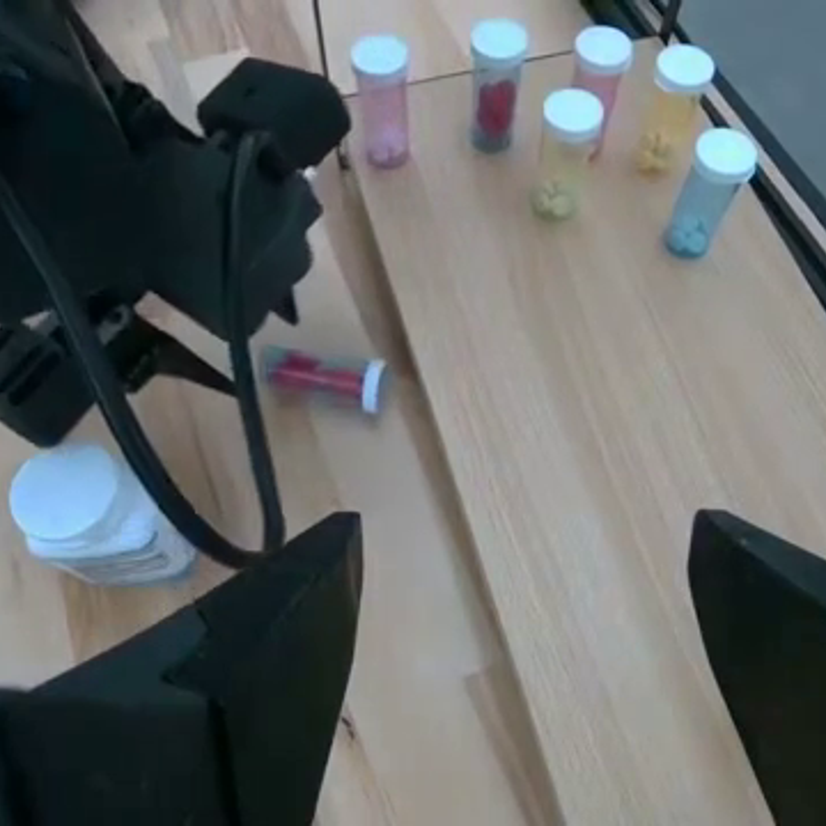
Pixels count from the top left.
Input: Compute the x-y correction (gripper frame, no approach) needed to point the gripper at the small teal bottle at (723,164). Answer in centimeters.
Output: Right 9.8 centimeters, up 4.5 centimeters.
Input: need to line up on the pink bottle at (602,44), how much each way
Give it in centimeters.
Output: Right 5.1 centimeters, up 9.6 centimeters.
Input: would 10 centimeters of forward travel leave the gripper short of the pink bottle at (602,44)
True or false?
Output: True.
